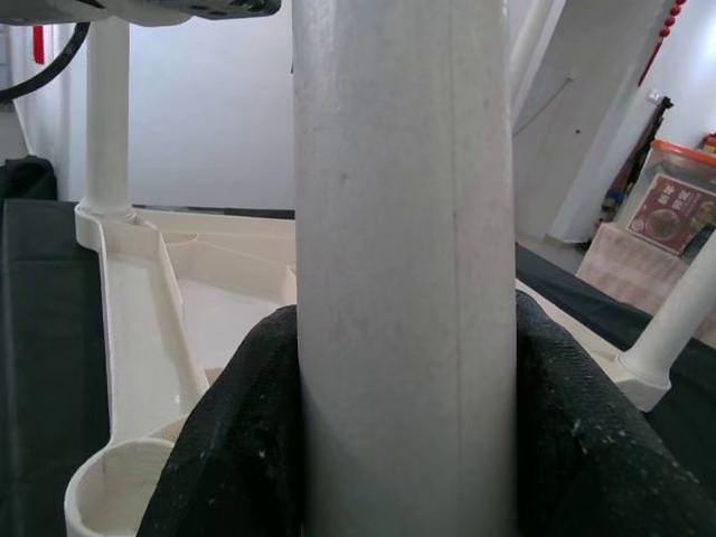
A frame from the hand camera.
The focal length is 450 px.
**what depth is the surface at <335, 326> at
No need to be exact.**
63 mm

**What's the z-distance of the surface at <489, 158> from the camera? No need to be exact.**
62 mm

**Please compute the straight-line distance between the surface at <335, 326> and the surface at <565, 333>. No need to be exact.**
38 mm

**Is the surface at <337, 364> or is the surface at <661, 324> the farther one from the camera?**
the surface at <661, 324>

